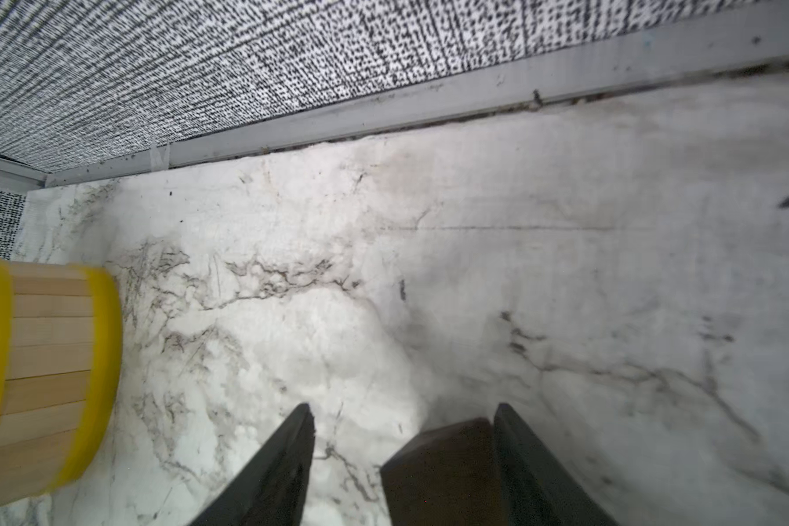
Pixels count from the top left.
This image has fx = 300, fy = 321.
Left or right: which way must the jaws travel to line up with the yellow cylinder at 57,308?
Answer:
With respect to the fingers, the yellow cylinder at 57,308 is located on the left.
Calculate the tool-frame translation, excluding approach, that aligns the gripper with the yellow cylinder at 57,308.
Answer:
To line the gripper up with the yellow cylinder at 57,308 in its own frame, it should move 235 mm left and 35 mm down.
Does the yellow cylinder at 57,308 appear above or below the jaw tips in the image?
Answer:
In the image, the yellow cylinder at 57,308 is above the jaw tips.
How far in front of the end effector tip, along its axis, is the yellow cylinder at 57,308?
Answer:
Only counting the approach direction, the yellow cylinder at 57,308 is forward of the fingertip plane by 105 mm.
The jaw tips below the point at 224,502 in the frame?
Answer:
No.
